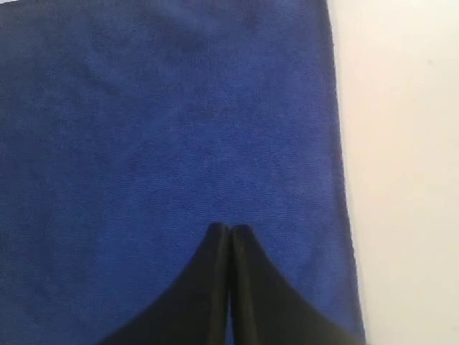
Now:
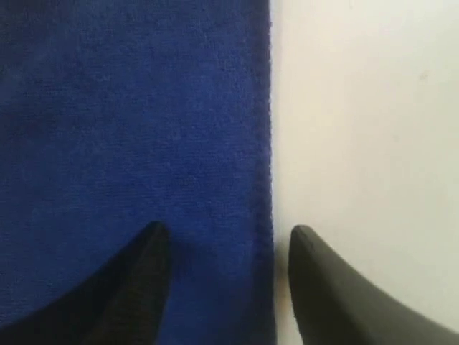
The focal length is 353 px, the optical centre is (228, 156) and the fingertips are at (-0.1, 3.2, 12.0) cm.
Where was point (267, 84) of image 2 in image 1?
[332, 79]
